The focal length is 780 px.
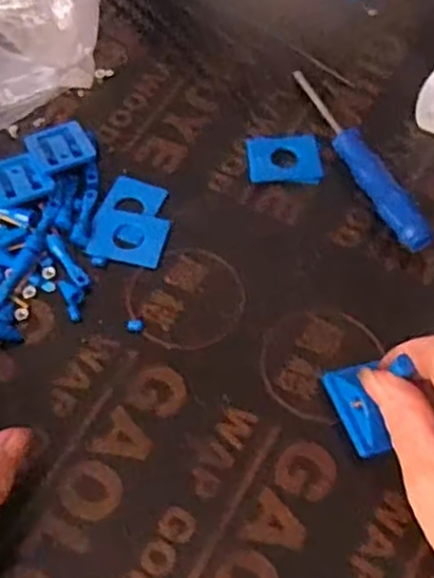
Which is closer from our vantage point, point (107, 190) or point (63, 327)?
point (63, 327)

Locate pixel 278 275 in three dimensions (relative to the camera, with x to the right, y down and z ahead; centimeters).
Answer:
(3.3, -0.7, 42.5)

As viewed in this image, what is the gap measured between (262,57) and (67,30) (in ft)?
0.52

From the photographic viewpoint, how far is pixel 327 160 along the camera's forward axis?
467 millimetres

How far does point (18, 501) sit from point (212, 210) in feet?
0.64

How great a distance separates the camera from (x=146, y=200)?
45.1 cm

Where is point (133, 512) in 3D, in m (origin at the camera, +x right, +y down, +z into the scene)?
(-0.038, 0.103, 0.358)

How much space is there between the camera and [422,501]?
322 mm

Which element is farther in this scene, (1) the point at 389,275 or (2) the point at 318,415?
(1) the point at 389,275

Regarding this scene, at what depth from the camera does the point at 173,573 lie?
13.51 inches

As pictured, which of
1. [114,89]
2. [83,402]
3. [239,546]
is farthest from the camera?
[114,89]

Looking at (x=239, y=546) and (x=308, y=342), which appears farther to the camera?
(x=308, y=342)

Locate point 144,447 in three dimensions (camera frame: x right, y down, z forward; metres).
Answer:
(-0.035, 0.076, 0.374)

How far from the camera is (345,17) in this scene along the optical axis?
53.8 centimetres

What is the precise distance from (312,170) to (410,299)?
0.10 metres

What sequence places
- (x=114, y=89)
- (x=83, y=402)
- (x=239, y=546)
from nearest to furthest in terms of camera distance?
(x=239, y=546), (x=83, y=402), (x=114, y=89)

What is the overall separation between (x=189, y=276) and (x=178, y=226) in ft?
0.12

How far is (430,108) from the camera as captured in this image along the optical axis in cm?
46.6

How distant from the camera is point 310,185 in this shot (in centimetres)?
45.7

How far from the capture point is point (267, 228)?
17.45 inches

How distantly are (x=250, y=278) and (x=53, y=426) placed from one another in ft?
0.43

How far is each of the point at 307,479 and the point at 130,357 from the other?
108mm

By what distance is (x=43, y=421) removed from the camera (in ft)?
1.24
